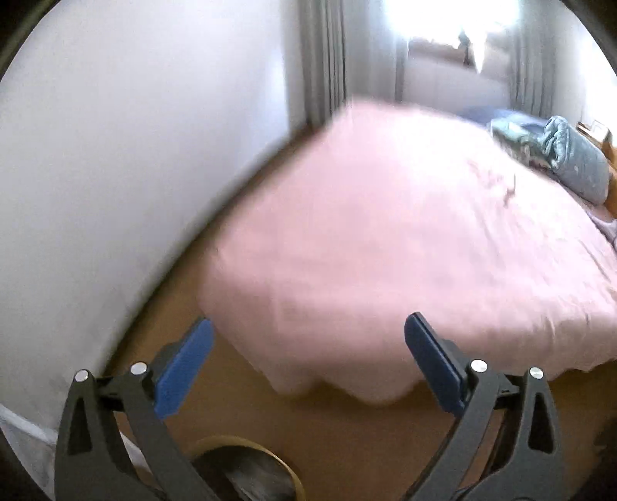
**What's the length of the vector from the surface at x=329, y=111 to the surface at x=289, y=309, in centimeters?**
The distance is about 224.8 cm.

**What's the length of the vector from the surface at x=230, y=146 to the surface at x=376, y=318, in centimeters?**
The distance is about 118.9 cm.

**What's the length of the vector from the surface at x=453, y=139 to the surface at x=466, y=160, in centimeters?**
The distance is about 25.9 cm.

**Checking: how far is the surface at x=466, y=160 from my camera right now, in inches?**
Roughly 26.6 in from the viewpoint.

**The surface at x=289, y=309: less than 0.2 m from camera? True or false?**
False.

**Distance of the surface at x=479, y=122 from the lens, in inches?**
Around 70.7 in.

